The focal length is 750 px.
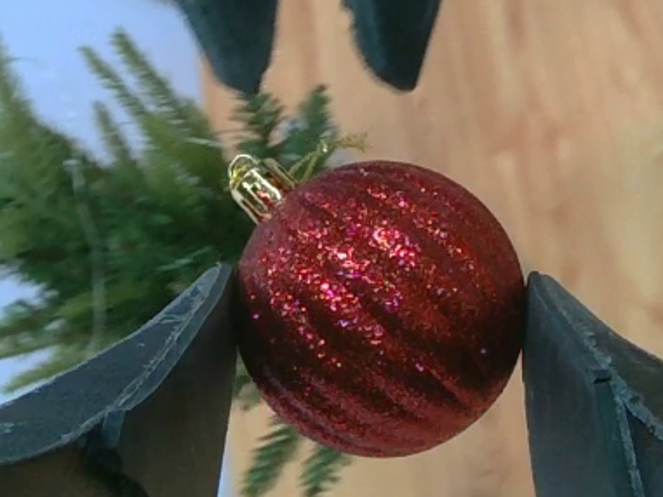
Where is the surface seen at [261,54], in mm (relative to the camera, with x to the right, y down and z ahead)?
(-16, -47, 180)

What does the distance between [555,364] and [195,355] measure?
5.4cm

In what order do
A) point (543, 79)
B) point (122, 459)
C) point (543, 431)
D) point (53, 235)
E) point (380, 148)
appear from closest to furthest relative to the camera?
1. point (122, 459)
2. point (543, 431)
3. point (53, 235)
4. point (543, 79)
5. point (380, 148)

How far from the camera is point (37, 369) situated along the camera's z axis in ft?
1.22

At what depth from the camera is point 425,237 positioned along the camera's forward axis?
0.13m

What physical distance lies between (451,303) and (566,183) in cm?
47.4

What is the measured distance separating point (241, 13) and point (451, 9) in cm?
54.6

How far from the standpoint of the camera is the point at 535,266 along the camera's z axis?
0.58m

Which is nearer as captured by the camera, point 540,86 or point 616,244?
point 616,244

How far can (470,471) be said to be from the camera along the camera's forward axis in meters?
0.61

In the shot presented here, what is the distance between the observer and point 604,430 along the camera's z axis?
90mm

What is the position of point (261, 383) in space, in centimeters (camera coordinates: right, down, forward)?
(-1.2, 2.4, 13.8)

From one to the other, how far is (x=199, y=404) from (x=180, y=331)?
11 mm

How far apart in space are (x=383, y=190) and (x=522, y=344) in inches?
1.52

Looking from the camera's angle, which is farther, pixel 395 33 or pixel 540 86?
pixel 540 86

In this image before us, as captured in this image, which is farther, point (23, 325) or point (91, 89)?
point (91, 89)

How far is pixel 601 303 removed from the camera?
1.766ft

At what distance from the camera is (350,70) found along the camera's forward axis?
0.77 meters

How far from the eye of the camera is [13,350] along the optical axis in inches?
13.94

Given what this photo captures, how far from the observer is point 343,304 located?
0.13 m

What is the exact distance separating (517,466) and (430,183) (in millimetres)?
484

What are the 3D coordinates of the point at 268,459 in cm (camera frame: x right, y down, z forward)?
(-3.3, 11.6, 42.6)

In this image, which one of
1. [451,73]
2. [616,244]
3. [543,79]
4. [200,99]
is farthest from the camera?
[200,99]
